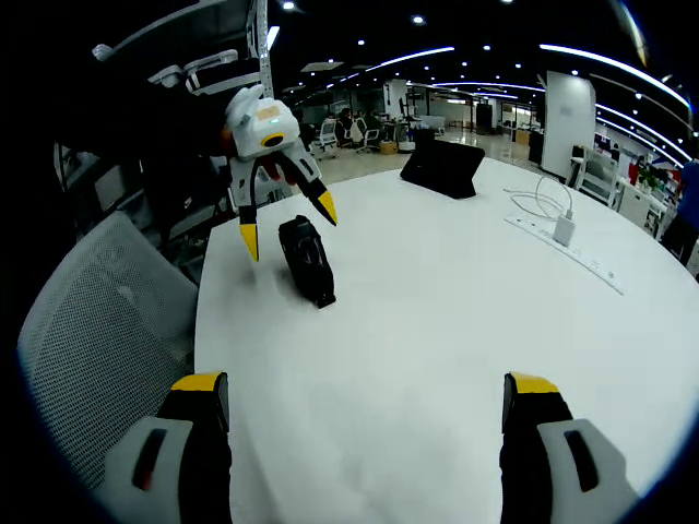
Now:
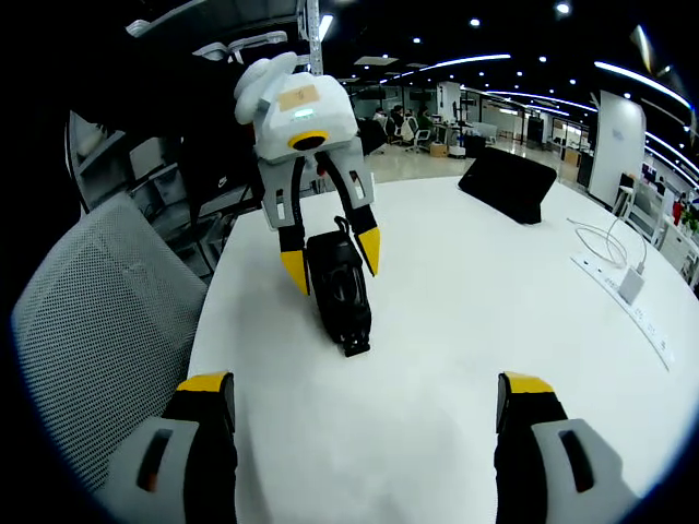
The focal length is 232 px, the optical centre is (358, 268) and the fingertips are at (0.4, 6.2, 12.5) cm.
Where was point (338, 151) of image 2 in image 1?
[288, 148]
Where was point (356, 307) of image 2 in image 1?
[320, 267]
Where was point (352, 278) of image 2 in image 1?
[314, 246]
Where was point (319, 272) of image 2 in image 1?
[291, 245]
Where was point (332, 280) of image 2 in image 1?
[300, 249]
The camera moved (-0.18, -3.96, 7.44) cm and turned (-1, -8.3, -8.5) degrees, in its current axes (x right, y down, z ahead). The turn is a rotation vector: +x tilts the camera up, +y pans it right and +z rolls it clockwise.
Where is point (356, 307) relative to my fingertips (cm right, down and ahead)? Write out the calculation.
Match in image 1: (320, 267)
Lens distortion: small
With the camera's turn undone = (320, 267) rotated by (1, 8.3, 8.5) degrees = (355, 260)
Disparity in y = 260 - 307 = -47 px
Pixels from centre = 260 - 268 = -8 px
Depth = (focal length * move down - pixels from centre * move ahead) / disparity = (232 * (-3.96) - (-8) * 7.44) / (-47) = (-918.72 - (-59.52)) / (-47) = -859.2 / (-47) = 18.3 cm
Right of the camera = (x - centre x) * depth / focal length = (356 - 358) * 18.3 / 232 = -0.2 cm
Down from the camera = (y - centre y) * depth / focal length = (307 - 268) * 18.3 / 232 = 3.1 cm
From the fingertips = (right, down, depth) - fingertips = (-0.2, 3.1, 18.3) - (0.4, 6.2, 12.5) = (-0.6, -3.1, 5.8) cm
Between the fingers? no
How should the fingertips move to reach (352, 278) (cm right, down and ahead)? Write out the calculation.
Match in image 1: (314, 246)
Lens distortion: small
With the camera's turn undone = (314, 246) rotated by (1, 8.3, 8.5) degrees = (352, 239)
Disparity in y = 239 - 278 = -39 px
Pixels from centre = 239 - 268 = -29 px
Depth = (focal length * move down - pixels from centre * move ahead) / disparity = (232 * (-3.96) - (-29) * 7.44) / (-39) = (-918.72 - (-215.76)) / (-39) = -702.96 / (-39) = 18.0 cm
Right of the camera = (x - centre x) * depth / focal length = (352 - 358) * 18.0 / 232 = -0.5 cm
Down from the camera = (y - centre y) * depth / focal length = (278 - 268) * 18.0 / 232 = 0.8 cm
From the fingertips = (right, down, depth) - fingertips = (-0.5, 0.8, 18.0) - (0.4, 6.2, 12.5) = (-0.9, -5.4, 5.5) cm
Between the fingers? no
